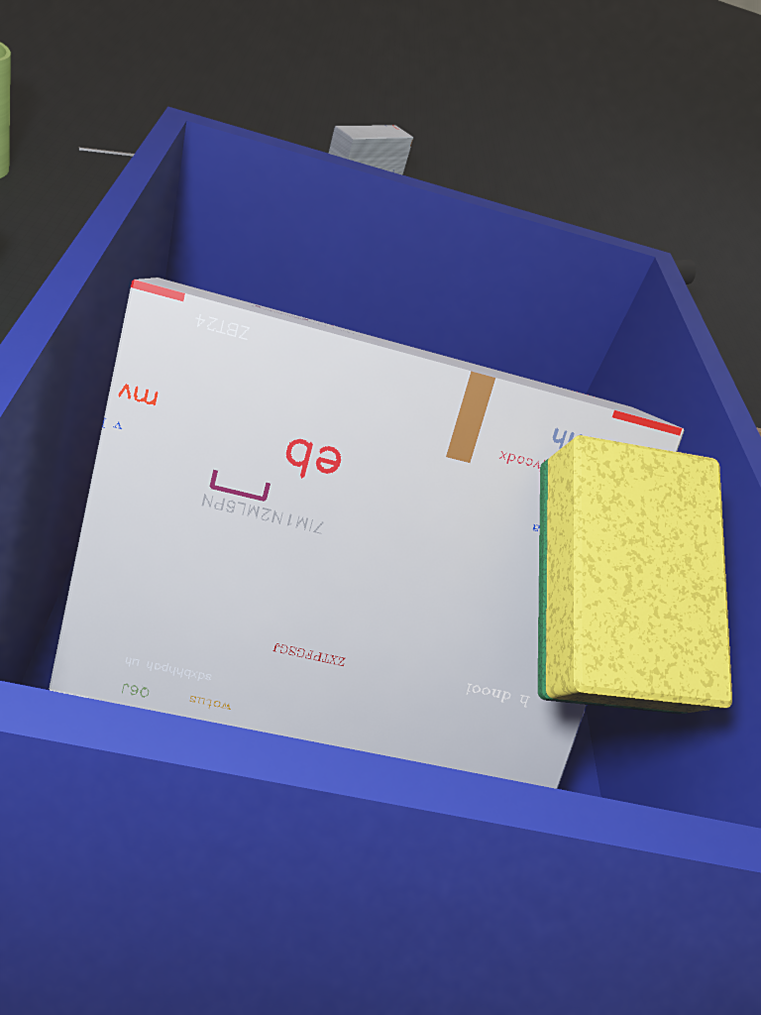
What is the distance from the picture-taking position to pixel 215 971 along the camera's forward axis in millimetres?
271

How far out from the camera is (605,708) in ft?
1.494

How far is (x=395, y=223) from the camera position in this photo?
20.52 inches

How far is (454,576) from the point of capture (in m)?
0.354

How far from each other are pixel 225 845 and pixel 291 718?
0.138m

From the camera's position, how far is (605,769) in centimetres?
44.0

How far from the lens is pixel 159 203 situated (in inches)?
18.24

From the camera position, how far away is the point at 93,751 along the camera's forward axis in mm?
201

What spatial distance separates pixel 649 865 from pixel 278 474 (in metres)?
0.184

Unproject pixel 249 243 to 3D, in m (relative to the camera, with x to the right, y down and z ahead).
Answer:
(-0.077, -0.155, 0.532)

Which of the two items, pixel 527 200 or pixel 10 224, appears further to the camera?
pixel 527 200

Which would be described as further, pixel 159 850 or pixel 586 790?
pixel 586 790

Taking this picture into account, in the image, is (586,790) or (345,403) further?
(586,790)

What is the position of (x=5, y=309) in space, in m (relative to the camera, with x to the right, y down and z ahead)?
(-0.252, -0.133, 0.609)

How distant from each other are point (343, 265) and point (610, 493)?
28.4 cm

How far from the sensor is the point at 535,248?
1.732 feet

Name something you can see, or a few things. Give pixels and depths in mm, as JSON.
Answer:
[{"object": "sponge", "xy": [632, 579], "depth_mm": 305}]

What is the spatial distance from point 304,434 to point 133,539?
7.5 centimetres
